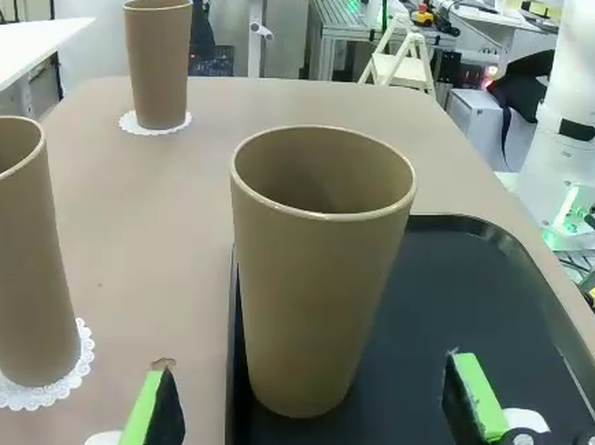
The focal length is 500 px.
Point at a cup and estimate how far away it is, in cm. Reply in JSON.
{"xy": [320, 195], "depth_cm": 27.5}
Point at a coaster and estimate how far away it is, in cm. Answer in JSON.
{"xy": [3, 393], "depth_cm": 26.6}
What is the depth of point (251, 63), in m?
1.94
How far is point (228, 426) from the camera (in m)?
0.26
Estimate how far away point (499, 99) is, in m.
2.03
